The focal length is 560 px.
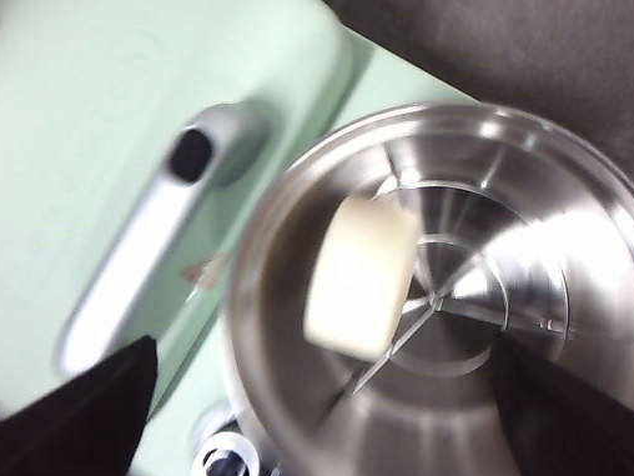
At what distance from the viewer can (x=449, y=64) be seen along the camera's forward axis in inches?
12.68

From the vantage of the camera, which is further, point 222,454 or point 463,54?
point 463,54

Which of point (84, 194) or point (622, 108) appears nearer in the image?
point (84, 194)

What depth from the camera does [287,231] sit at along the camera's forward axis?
0.661 feet

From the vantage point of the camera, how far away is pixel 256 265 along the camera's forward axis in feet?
0.66

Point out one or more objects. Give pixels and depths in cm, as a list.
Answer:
- smooth white bun (361, 275): 20.3 cm

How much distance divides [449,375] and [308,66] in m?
0.15

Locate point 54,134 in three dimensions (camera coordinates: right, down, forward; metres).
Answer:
(-0.124, -0.049, 0.267)

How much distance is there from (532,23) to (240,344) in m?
0.24

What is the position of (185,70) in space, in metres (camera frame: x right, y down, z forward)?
(-0.059, -0.076, 0.252)

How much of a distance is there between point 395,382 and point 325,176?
10.5 centimetres

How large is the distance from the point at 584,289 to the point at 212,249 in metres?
0.16

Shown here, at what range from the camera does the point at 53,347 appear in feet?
0.90

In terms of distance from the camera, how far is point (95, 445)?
9.7cm

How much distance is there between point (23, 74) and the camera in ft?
0.89

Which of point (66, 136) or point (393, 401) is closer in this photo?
point (393, 401)

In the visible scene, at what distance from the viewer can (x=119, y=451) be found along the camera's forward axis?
106 millimetres

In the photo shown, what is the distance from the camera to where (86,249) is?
0.871 feet
